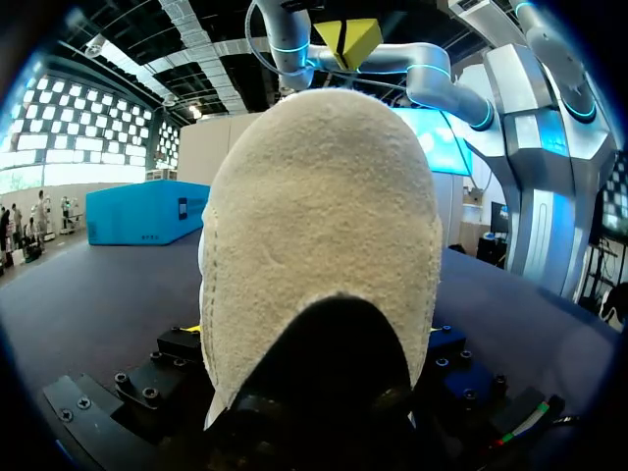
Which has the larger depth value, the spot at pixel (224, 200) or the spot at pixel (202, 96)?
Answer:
I think the spot at pixel (202, 96).
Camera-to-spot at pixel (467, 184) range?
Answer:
About 93.1 in.
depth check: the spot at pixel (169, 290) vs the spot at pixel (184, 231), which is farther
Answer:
The spot at pixel (184, 231), it's more distant.
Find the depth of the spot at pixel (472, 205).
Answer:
91.3 in or so.
